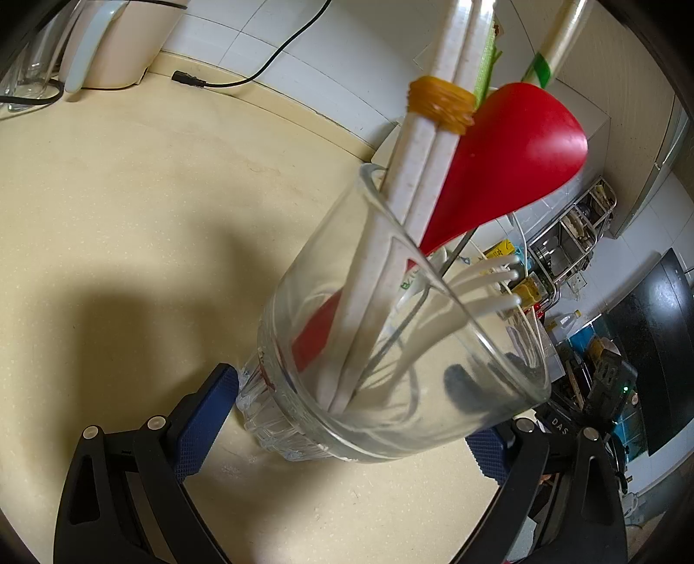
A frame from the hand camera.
Camera-to-pixel (x=230, y=201) range? (Unit: cm) Use a full sentence. In camera coordinates, pixel (x=230, y=201) has a depth of 20.1 cm.
Please tell me the depth of pixel (x=139, y=162) as seen from the camera. (Unit: cm) Use a full sentence. The distance between the camera and pixel (x=139, y=162) comes out to 15.3 cm.
Can you tell how much farther the camera is from pixel (x=283, y=125) than from pixel (x=138, y=131)? (Unit: cm) Use a full sentence. The distance from the camera to pixel (x=283, y=125) exceeds that to pixel (x=138, y=131) by 24.7 cm.
Checking: how far is pixel (x=511, y=105) from pixel (x=167, y=122)? (Unit: cm) Use a full sentence. The distance separating pixel (x=511, y=105) and pixel (x=167, y=122) is roughly 32.0 cm.
